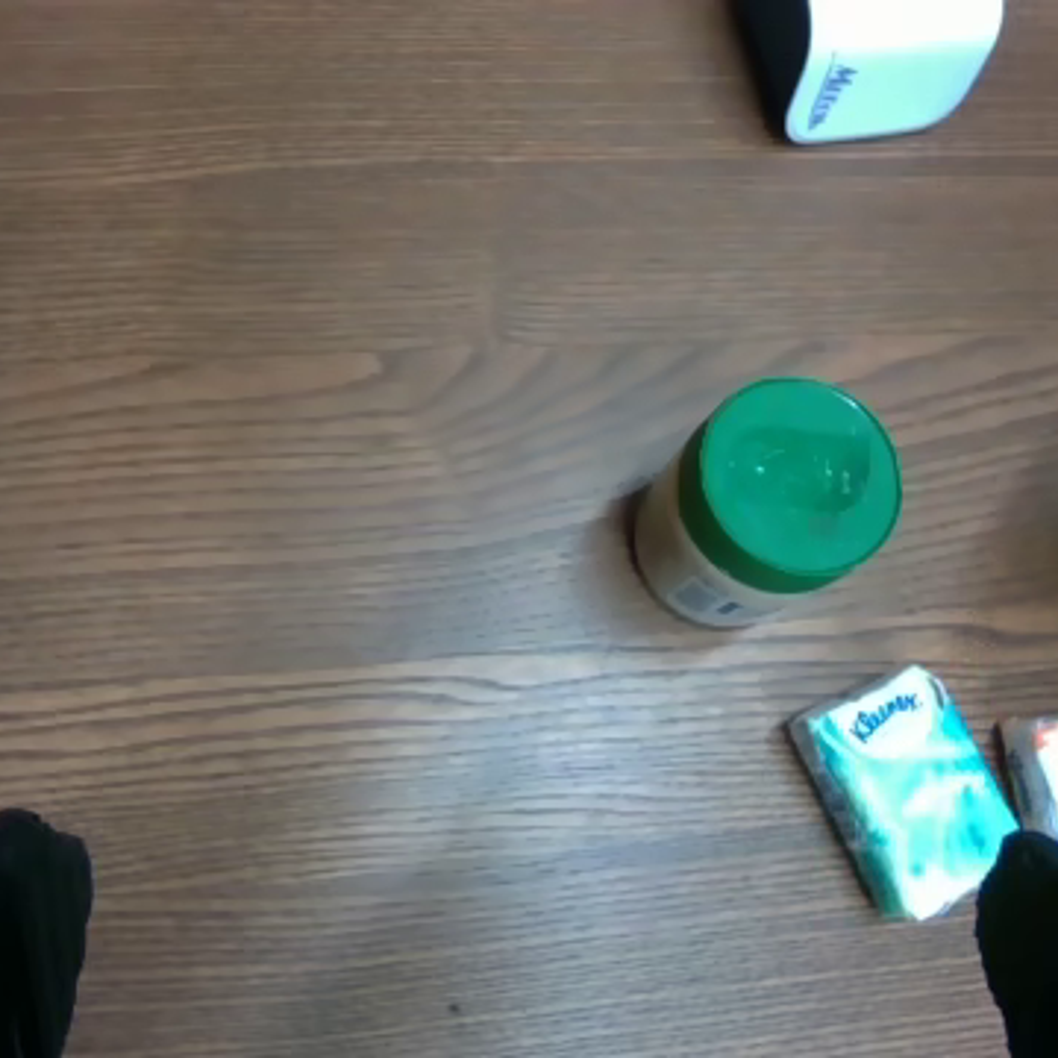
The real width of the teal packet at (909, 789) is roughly 56mm.
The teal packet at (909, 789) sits 325mm from the camera.
